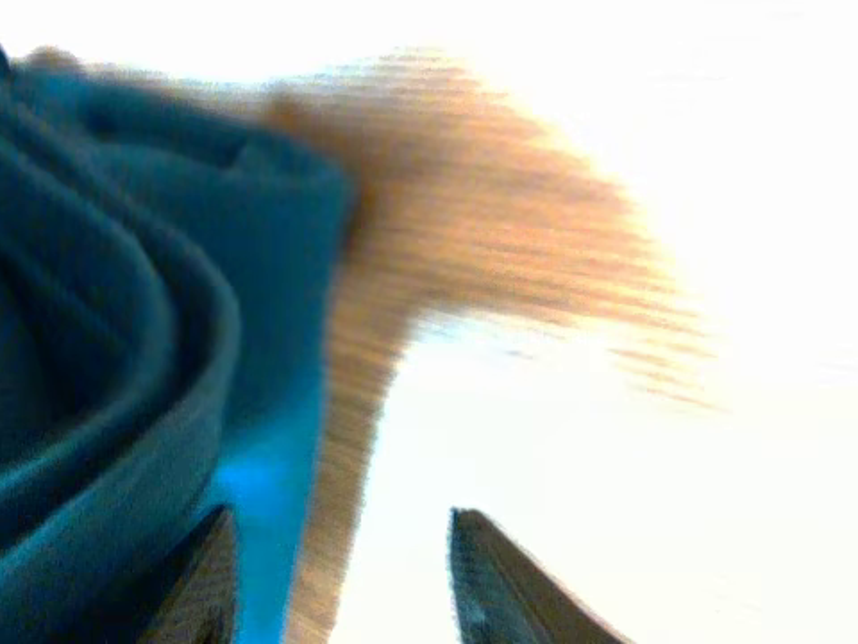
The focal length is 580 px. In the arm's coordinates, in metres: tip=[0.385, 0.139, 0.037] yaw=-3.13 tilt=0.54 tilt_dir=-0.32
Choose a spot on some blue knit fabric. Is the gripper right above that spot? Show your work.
Blue knit fabric: pixel (65, 238)
Going straight down, the gripper lands at: (457, 425)
Gap right in the picture ≈ -0.053 m
Gap up in the picture ≈ 0.046 m
Picture right, in the arm's axes = (cos(yaw), sin(yaw)) = (cos(-3.13), sin(-3.13)) = (-1.000, -0.012)
Picture up, in the arm's axes = (-sin(yaw), cos(yaw)) = (0.012, -1.000)
Move = gap right · picture right + gap up · picture up = -0.053 · (-1.000, -0.012) + 0.046 · (0.012, -1.000) = (0.054, -0.045) m
Goal = tip + move = (0.385, 0.139) + (0.054, -0.045) = (0.439, 0.094) m
Length of the move = √(0.054² + (-0.045)²) = 0.070 m
Lined up (within 0.02 m)? 0.070 ≥ 0.02, so no
